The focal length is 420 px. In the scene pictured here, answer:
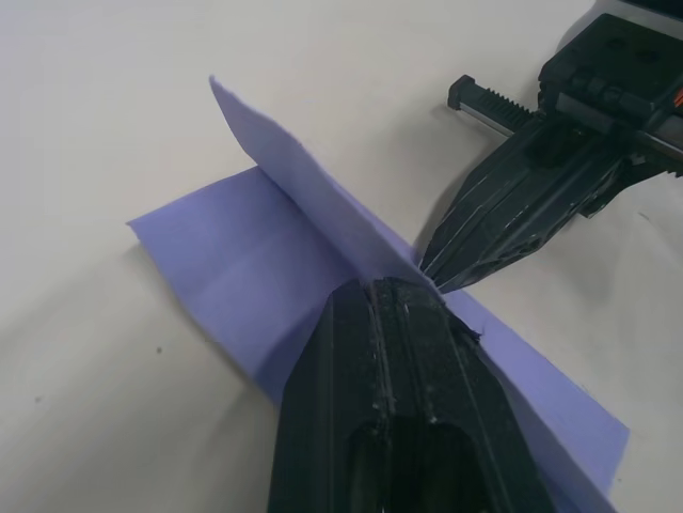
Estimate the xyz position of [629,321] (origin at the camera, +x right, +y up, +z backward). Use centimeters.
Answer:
(9.5, -2.2, -13.8)

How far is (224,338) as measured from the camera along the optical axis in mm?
99

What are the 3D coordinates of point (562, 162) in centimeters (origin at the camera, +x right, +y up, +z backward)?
(6.6, 2.8, -12.5)

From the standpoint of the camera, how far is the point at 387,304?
0.074 meters

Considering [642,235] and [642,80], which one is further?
[642,235]

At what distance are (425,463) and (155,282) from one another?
0.077 m

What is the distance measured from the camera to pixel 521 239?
0.372ft

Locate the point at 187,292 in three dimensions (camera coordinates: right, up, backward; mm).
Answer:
(-38, -9, -102)

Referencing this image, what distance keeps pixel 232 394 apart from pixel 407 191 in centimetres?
8.9

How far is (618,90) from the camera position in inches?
4.52

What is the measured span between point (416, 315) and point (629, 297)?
0.371ft

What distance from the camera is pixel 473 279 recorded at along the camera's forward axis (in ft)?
0.392

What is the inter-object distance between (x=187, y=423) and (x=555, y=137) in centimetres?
13.1

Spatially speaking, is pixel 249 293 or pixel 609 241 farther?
pixel 609 241

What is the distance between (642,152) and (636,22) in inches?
1.47

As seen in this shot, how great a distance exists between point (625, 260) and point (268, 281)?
131mm

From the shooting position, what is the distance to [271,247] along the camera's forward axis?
0.367ft

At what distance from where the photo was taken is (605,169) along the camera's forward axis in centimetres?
12.4

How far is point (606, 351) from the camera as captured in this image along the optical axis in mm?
130

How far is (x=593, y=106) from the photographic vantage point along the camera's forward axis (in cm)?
12.0
